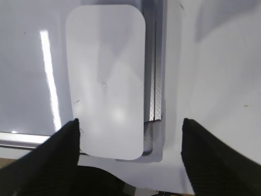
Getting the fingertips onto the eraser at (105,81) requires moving 0.018 m to the left, 0.015 m up and 0.046 m forward.
